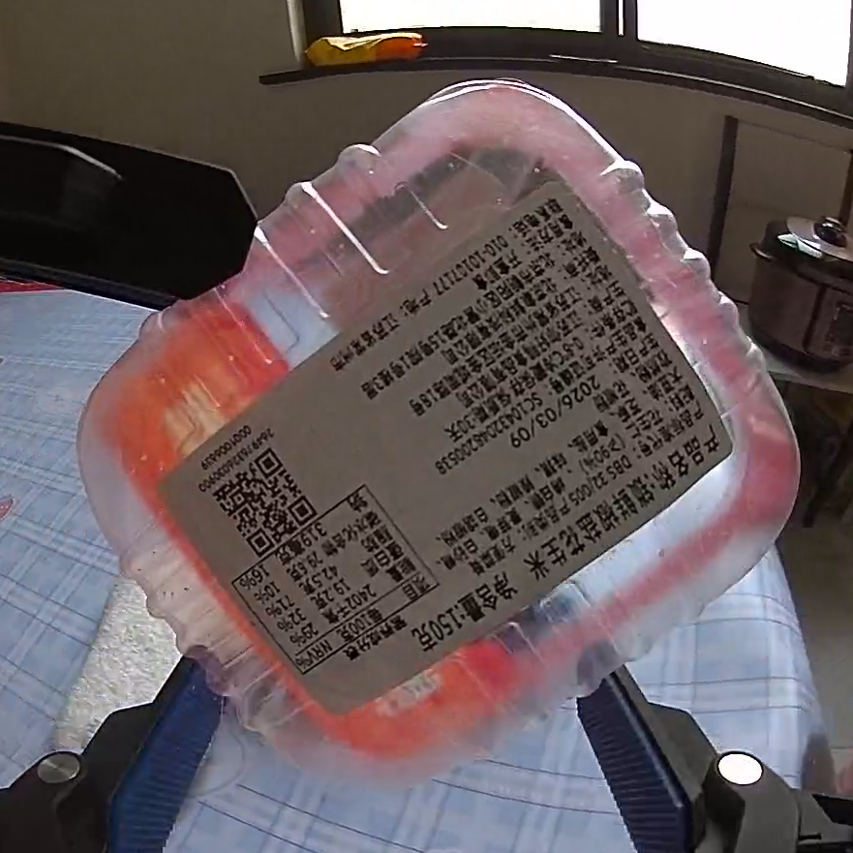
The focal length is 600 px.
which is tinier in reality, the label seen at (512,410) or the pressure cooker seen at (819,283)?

label

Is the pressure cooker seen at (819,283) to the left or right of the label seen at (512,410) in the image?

right

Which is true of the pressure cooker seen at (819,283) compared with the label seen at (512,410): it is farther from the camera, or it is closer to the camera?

farther

